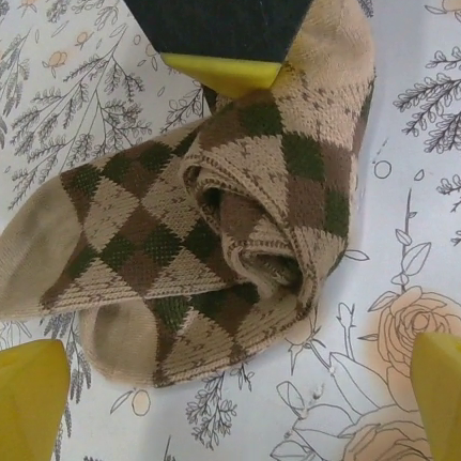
forward fingertip travel left to the brown-tan argyle sock near (193, 242) - 6 cm
lateral correction for the brown-tan argyle sock near (193, 242) - Left
